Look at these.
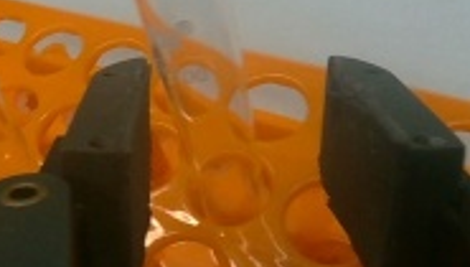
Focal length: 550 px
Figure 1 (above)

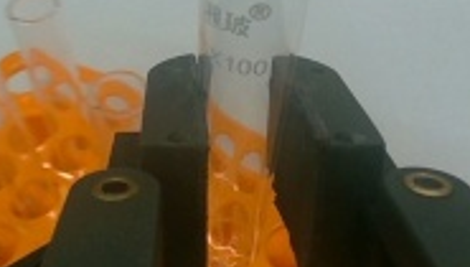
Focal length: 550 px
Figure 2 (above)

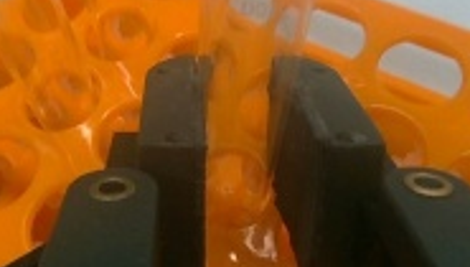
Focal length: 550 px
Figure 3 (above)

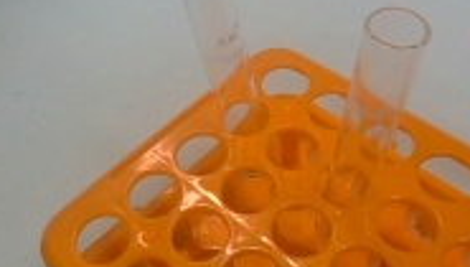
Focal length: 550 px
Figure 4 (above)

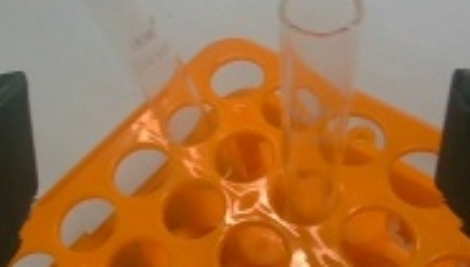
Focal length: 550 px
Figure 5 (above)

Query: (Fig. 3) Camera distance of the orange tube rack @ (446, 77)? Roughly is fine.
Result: Approximately 0.18 m.
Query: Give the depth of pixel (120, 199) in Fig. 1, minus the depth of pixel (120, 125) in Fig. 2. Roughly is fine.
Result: -0.14 m.
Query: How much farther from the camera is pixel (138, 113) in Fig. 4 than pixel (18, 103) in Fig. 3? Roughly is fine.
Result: 0.15 m.
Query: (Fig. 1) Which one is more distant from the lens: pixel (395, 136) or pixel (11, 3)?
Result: Pixel (11, 3).
